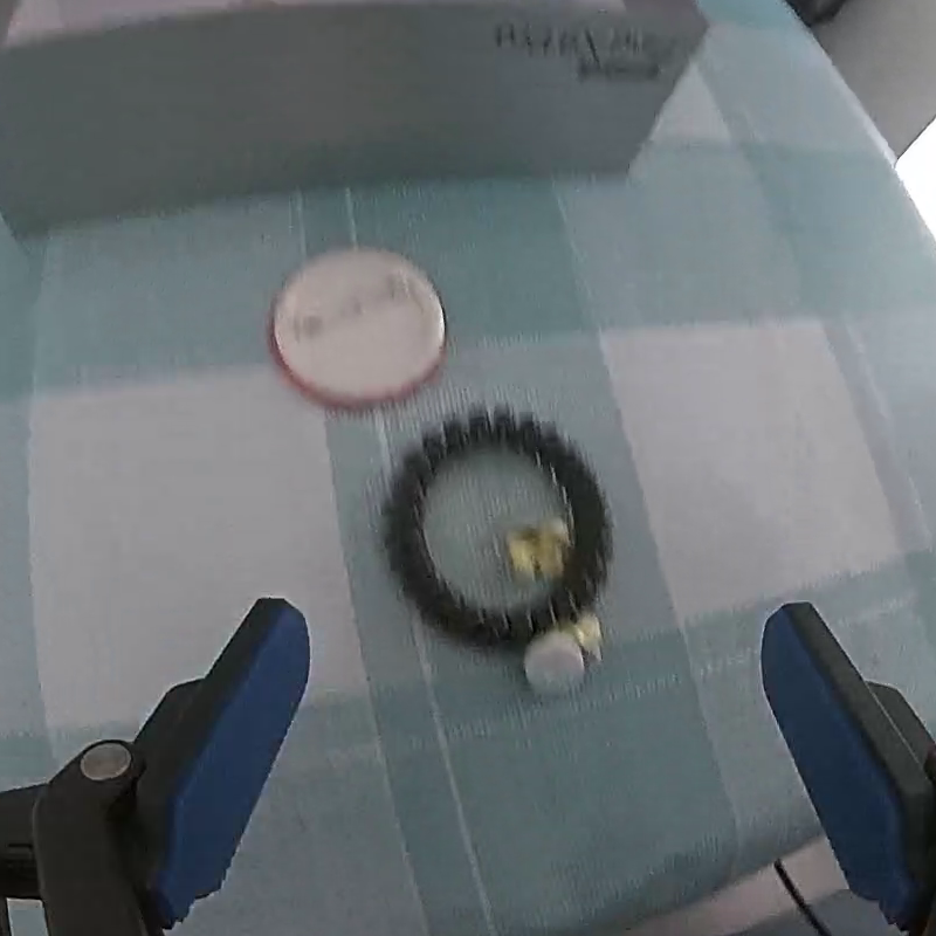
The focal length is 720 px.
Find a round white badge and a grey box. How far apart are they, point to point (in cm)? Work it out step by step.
Round white badge: at (359, 329), depth ≈ 16.5 cm
Grey box: at (171, 33), depth ≈ 11.6 cm
Difference in the image plane ≈ 6.5 cm
Depth difference = 16.5 - 11.6 = 4.9 cm
Straight-line distance = sqrt(difference in the image plane^2 + depth difference^2) = sqrt(6.5^2 + 4.9^2) = 8.1 cm
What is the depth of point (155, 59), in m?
0.121
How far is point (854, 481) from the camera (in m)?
0.187
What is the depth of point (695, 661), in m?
0.157
